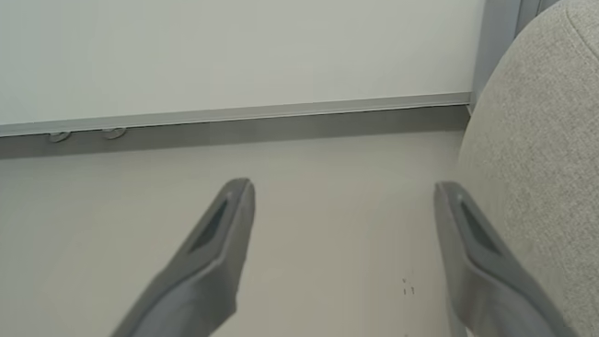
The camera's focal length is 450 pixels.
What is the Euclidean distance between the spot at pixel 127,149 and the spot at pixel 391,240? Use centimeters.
43.1 centimeters.
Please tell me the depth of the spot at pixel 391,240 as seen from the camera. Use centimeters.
52.7 centimeters.
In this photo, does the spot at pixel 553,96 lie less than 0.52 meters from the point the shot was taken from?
Yes.
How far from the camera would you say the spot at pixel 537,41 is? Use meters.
0.251 meters.
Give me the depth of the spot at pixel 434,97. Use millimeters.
596 millimeters.
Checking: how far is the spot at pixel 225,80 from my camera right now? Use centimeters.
59.0 centimeters.
